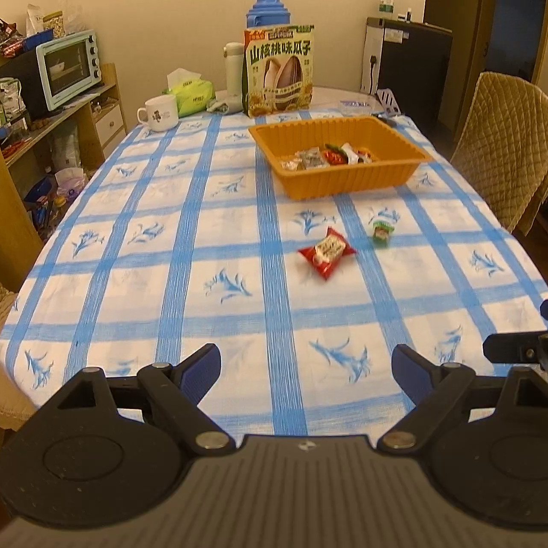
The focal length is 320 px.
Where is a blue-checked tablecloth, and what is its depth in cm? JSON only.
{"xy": [229, 257], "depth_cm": 40.0}
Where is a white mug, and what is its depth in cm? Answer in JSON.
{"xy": [161, 112], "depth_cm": 67.4}
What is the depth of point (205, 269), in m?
0.383
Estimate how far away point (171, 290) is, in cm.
35.7
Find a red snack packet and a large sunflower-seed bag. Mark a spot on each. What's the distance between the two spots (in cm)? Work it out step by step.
Red snack packet: at (327, 251), depth ≈ 37.8 cm
Large sunflower-seed bag: at (279, 68), depth ≈ 69.3 cm
Difference in the image plane ≈ 49.8 cm
Depth difference = 69.3 - 37.8 = 31.5 cm
Distance = √(difference in the image plane² + depth difference²) = √(49.8² + 31.5²) = 58.9 cm
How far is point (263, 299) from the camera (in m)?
0.354
